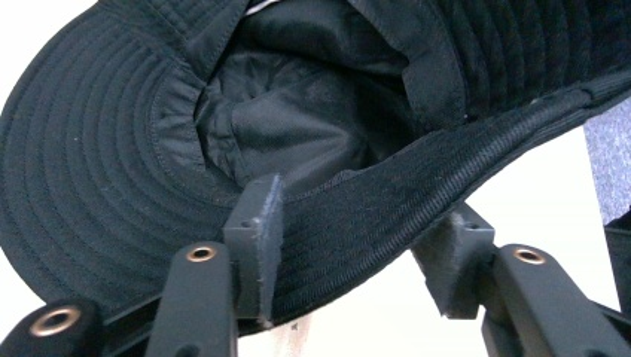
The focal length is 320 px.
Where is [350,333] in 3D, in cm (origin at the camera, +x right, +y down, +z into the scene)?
(2.0, 8.9, 18.5)

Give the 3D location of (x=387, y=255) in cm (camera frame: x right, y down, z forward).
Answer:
(1.8, 1.9, 7.9)

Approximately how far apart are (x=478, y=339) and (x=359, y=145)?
0.455ft

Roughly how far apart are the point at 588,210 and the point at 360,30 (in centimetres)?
19.4

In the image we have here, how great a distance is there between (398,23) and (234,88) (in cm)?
13.0

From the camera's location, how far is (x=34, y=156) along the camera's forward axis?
0.15 m

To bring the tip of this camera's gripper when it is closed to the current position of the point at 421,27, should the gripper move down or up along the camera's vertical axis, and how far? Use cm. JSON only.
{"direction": "up", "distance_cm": 9.5}

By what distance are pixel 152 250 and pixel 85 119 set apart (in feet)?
0.32

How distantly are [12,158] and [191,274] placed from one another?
148 millimetres

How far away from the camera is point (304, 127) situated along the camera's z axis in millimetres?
232

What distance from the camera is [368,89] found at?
241 mm

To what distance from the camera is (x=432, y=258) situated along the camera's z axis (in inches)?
3.44

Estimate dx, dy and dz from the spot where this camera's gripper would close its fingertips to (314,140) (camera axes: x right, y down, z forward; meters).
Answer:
(-0.010, -0.035, 0.117)

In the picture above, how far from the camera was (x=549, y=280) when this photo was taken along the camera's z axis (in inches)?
2.32

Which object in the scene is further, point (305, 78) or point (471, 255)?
point (305, 78)

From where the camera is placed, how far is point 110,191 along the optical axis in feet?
0.51

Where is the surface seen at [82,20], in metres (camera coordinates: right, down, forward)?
(-0.153, -0.104, 0.210)

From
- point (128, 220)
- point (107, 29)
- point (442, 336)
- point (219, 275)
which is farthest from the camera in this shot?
point (107, 29)

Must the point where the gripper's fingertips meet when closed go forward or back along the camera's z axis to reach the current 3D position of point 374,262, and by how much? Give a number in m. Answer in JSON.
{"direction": "back", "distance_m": 0.035}

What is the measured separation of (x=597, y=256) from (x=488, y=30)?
6.11 inches

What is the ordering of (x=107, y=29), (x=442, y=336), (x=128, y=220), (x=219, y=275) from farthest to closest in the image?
(x=107, y=29) > (x=442, y=336) > (x=128, y=220) > (x=219, y=275)

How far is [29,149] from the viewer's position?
0.506 ft

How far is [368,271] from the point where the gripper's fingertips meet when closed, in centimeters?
3.8

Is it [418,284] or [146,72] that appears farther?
[146,72]

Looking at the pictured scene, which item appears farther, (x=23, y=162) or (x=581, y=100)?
(x=23, y=162)

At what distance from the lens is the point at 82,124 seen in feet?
0.57

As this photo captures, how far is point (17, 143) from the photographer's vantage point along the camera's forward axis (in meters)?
0.15
